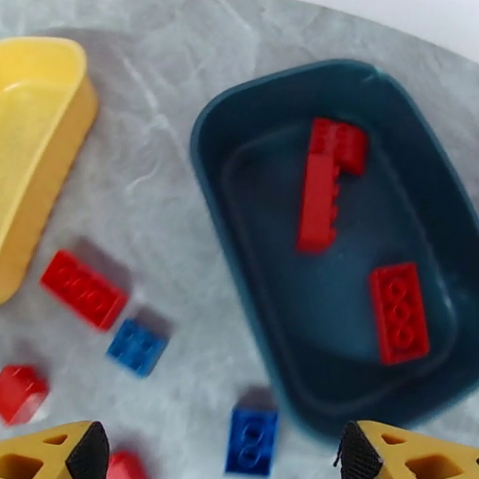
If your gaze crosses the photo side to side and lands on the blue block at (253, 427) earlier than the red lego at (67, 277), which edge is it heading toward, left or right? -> left
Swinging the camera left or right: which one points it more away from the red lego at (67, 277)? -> right
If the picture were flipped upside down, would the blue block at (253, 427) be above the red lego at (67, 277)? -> yes
